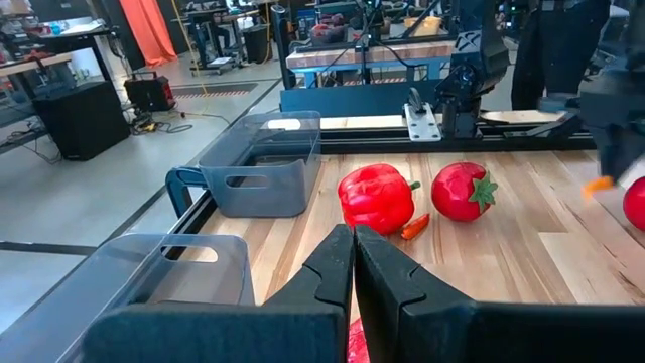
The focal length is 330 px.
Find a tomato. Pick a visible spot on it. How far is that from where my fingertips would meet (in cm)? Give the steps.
Where the fingertips would meet: at (355, 241), depth ~ 11.0 cm
Tomato: at (465, 188), depth ~ 35.8 cm
Ahead = object depth - fingertip depth = 35.8 - 11.0 = 24.8 cm
Right of the fingertips ~ 14.4 cm
Down from the fingertips ~ -1.5 cm
Total distance = sqrt(ahead**2 + right**2 + down**2) = sqrt(24.8**2 + 14.4**2 + (-1.5)**2) = 28.7 cm
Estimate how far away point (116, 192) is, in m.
2.386
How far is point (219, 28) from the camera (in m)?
5.022
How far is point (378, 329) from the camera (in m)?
0.074
